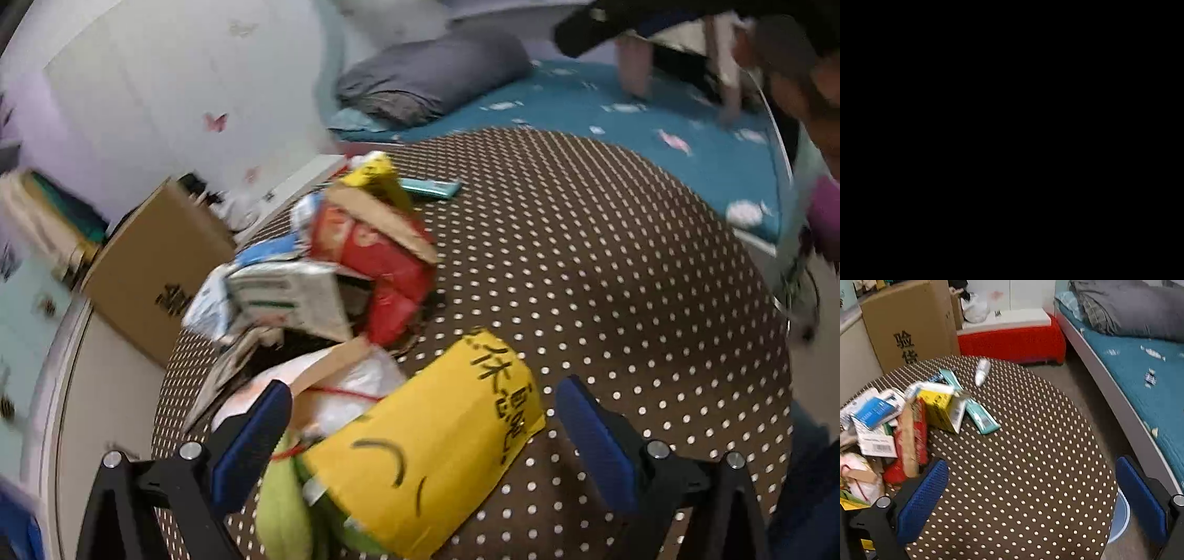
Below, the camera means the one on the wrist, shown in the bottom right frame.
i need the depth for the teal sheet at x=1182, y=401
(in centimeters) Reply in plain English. In camera coordinates, the teal sheet at x=1182, y=401 has a depth of 67.8cm.
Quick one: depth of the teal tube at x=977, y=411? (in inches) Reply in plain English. Relative to the camera, the teal tube at x=977, y=411 sits at a depth of 12.6in.
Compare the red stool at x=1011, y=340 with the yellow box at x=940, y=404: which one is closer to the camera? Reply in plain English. Of the red stool at x=1011, y=340 and the yellow box at x=940, y=404, the lower depth value goes to the yellow box.
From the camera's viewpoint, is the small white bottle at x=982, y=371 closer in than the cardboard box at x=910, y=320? Yes
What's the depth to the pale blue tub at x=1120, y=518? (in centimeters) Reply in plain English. The estimated depth of the pale blue tub at x=1120, y=518 from the camera is 62.4cm.
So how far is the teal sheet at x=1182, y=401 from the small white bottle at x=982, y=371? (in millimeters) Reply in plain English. Measured point to point, the teal sheet at x=1182, y=401 and the small white bottle at x=982, y=371 are 852mm apart.
